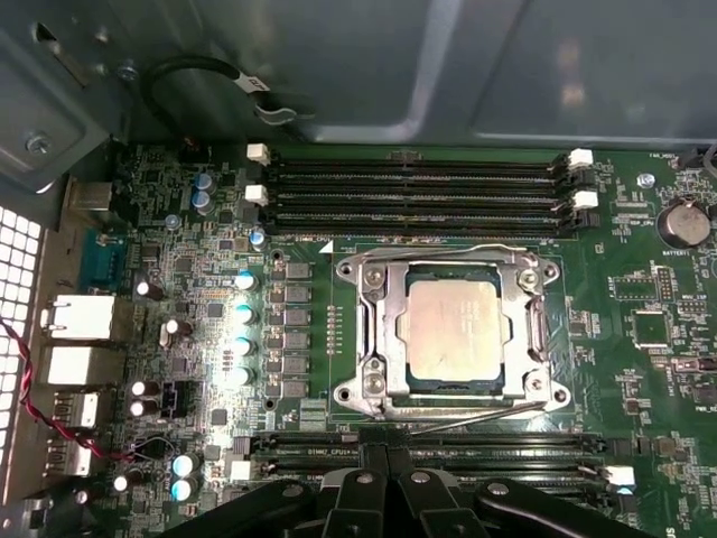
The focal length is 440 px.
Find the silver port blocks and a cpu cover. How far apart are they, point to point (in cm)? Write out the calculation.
Silver port blocks: at (78, 319), depth ≈ 16.8 cm
Cpu cover: at (375, 330), depth ≈ 19.3 cm
Offset across the image ≈ 11.5 cm
Depth offset = 19.3 − 16.8 = 2.5 cm
Distance = √(offset across the image² + depth offset²) = √(11.5² + 2.5²) = 11.8 cm
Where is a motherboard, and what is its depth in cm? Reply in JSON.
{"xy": [650, 371], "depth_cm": 19.6}
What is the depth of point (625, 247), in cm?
20.9
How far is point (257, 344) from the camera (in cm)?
19.6
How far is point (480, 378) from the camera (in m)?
0.187
